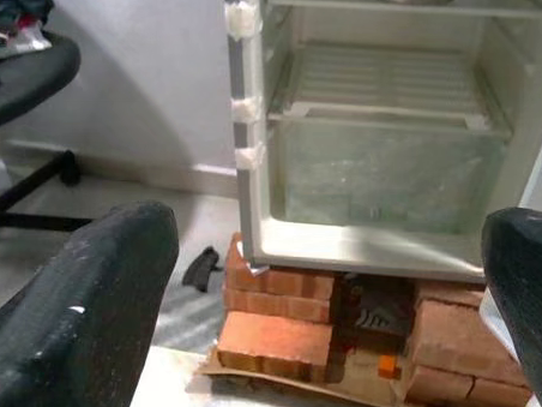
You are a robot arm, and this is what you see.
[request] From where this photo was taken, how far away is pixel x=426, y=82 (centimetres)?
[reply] 80.0 centimetres.
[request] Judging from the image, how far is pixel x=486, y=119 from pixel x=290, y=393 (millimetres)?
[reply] 578 millimetres.
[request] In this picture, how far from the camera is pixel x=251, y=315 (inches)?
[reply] 37.4 inches.
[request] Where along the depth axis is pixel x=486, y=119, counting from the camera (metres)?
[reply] 0.707 metres.
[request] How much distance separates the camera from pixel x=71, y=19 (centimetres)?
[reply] 113.0 centimetres.
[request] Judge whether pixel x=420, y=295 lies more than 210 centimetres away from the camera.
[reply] No.
